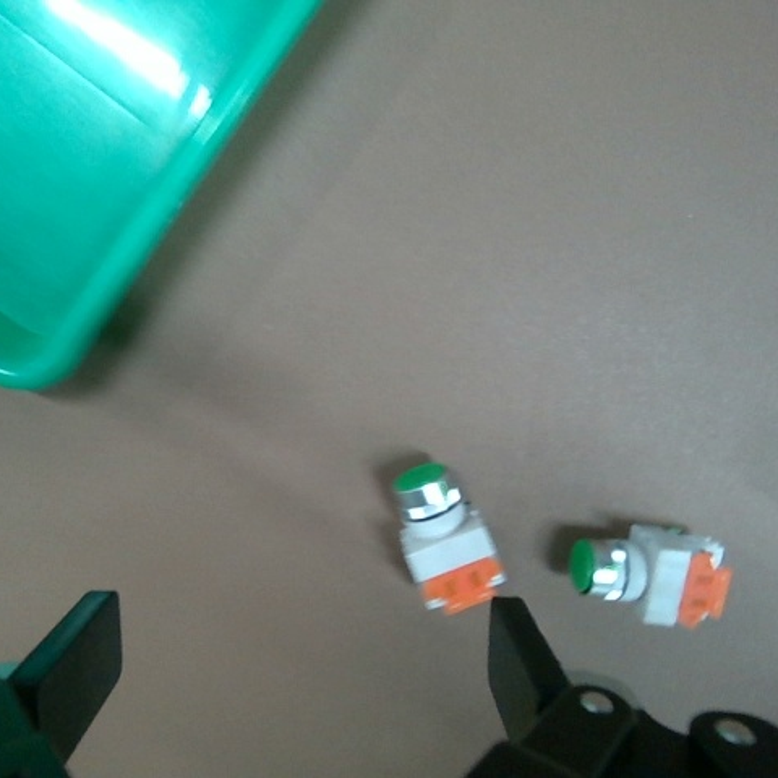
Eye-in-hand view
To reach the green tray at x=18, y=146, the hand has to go left.
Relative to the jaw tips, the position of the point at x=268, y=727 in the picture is lower.
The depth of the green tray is 10.7in.
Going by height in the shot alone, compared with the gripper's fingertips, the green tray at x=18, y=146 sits higher.
